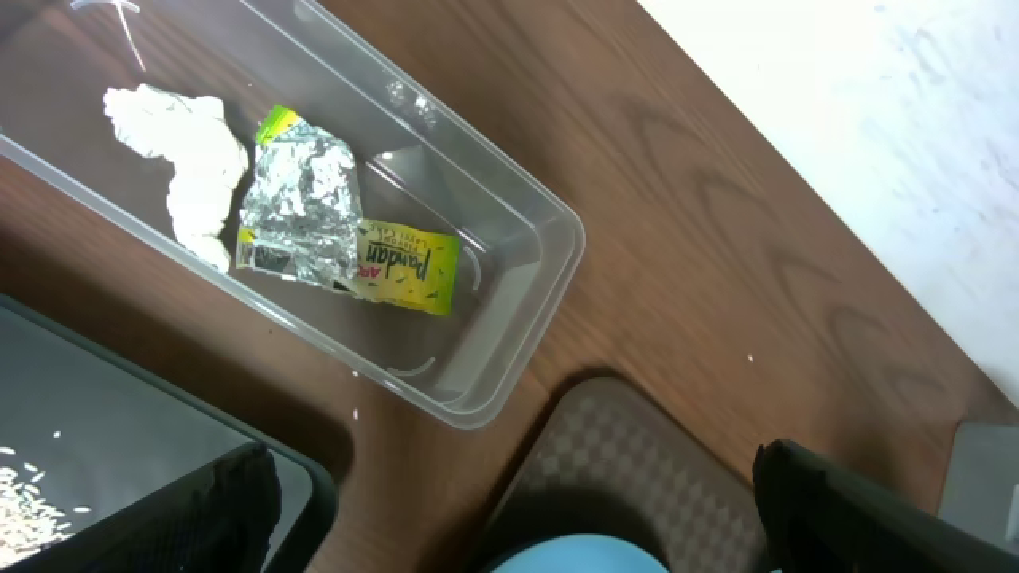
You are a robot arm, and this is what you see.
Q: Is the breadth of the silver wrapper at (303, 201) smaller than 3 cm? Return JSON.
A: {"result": false}
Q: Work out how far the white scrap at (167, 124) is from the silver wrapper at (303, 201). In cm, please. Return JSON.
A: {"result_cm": 7}
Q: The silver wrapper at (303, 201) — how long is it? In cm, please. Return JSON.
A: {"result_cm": 9}
